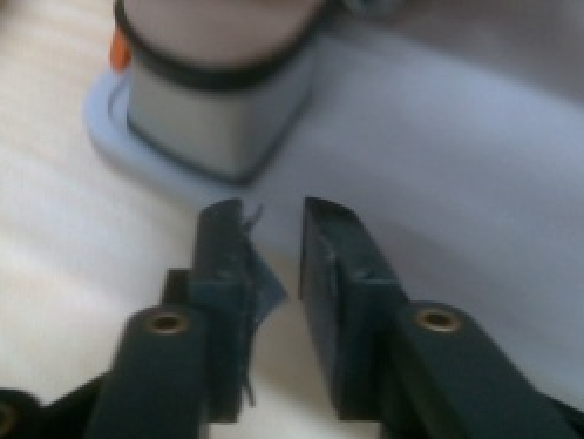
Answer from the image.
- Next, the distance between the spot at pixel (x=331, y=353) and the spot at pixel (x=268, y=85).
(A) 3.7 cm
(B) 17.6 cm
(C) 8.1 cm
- (C) 8.1 cm
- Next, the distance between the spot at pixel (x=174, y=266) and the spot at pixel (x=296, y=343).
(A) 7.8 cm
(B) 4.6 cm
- (B) 4.6 cm
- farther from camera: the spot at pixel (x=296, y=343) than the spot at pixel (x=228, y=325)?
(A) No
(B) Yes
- (B) Yes
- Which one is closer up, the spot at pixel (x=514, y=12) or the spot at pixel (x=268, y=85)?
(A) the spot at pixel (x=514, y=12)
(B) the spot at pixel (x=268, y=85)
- (B) the spot at pixel (x=268, y=85)
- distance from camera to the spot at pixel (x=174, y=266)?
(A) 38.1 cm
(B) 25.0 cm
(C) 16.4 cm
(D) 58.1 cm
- (C) 16.4 cm
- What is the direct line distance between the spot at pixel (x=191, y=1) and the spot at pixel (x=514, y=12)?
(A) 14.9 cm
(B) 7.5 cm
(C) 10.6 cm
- (A) 14.9 cm
